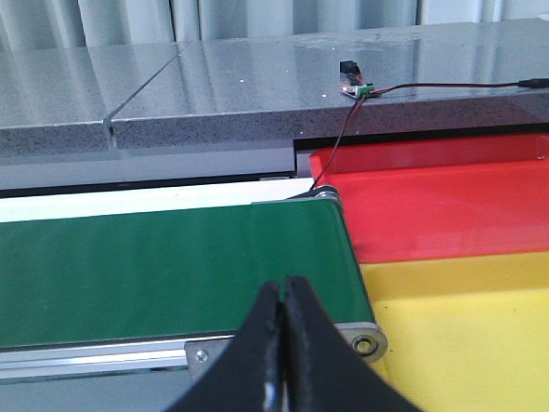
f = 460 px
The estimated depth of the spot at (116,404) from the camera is 29.1 cm.
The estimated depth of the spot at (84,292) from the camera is 30.8 cm.
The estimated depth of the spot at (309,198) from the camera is 39.9 cm.
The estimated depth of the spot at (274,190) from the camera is 58.0 cm.
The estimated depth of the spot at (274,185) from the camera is 59.0 cm.
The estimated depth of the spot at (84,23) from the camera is 109.7 cm.
